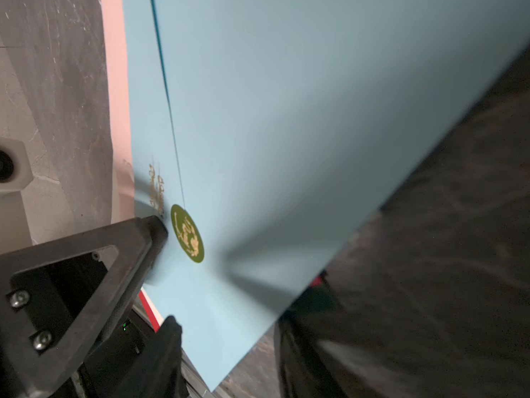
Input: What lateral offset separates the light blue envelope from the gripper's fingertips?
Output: 16 mm to the right
